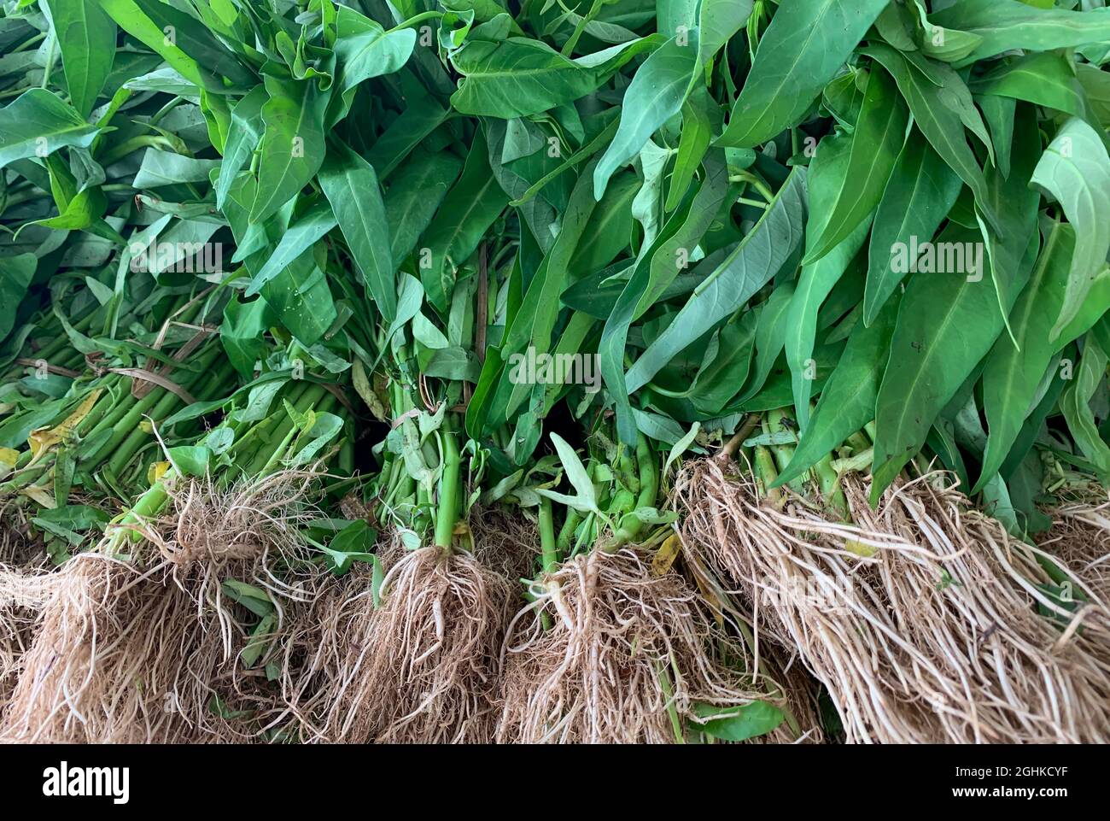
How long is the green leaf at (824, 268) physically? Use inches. 4.8 inches.
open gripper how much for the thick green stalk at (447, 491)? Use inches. 0.4 inches.
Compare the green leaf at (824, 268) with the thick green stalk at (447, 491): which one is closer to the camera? The green leaf.
